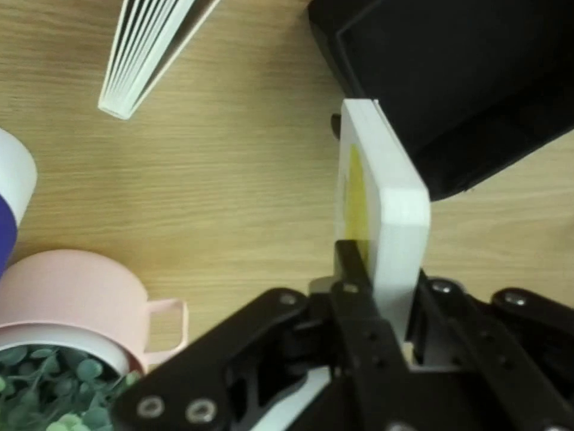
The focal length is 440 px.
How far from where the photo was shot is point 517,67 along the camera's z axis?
0.298 meters

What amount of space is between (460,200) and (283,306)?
29.5 centimetres

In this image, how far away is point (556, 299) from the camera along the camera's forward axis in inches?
18.37

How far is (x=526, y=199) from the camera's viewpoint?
379 mm

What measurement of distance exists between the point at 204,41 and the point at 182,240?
0.510 ft

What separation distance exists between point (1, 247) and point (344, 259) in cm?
18.9

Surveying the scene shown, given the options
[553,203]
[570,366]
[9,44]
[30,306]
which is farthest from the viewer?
[553,203]

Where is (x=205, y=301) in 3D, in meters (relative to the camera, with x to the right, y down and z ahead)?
(-0.073, 0.078, 0.395)

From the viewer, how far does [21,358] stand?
0.881 feet

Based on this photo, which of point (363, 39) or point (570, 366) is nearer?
point (570, 366)

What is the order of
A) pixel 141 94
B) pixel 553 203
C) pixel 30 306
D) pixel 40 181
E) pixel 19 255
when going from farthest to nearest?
pixel 553 203, pixel 19 255, pixel 40 181, pixel 30 306, pixel 141 94

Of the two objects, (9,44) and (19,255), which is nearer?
(9,44)

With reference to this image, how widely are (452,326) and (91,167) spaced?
273mm

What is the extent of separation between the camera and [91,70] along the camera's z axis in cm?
26.7

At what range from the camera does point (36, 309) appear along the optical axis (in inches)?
10.71

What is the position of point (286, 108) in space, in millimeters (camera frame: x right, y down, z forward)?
(0, -73, 299)

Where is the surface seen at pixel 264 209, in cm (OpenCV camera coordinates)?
(-1.8, -0.4, 34.6)

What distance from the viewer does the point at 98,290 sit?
30.6 centimetres

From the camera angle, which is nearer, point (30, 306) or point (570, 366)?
point (570, 366)

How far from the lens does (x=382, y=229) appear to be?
0.124 meters

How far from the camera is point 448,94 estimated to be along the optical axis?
0.997 ft

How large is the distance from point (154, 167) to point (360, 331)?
246 millimetres

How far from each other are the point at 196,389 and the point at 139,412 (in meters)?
0.011
